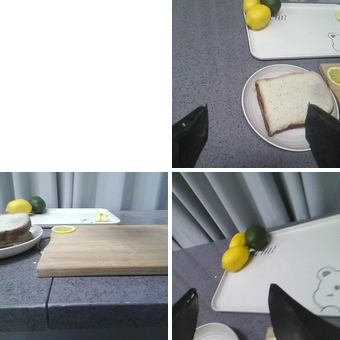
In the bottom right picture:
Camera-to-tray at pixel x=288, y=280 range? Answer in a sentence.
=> The scene depth at the tray at pixel x=288, y=280 is 38 centimetres.
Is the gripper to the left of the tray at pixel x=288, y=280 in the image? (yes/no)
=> yes
